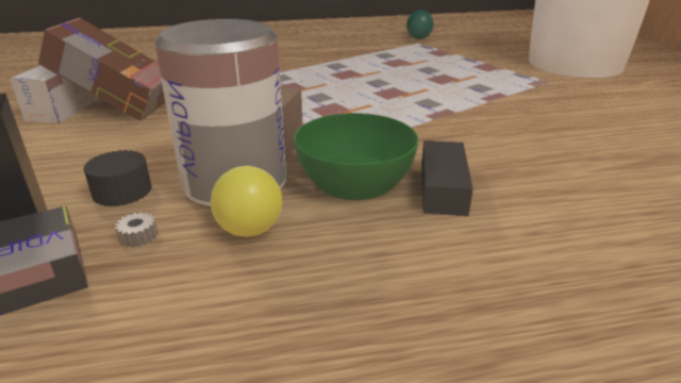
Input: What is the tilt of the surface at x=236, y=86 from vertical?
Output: ~0°
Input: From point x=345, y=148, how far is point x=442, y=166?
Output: ~86 millimeters
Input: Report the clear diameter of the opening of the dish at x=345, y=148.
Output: ~85 millimeters
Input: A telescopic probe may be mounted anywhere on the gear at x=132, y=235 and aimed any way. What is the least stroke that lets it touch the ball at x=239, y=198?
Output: ~36 millimeters
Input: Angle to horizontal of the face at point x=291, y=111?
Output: ~90°
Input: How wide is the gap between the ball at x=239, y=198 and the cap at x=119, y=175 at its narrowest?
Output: ~68 millimeters
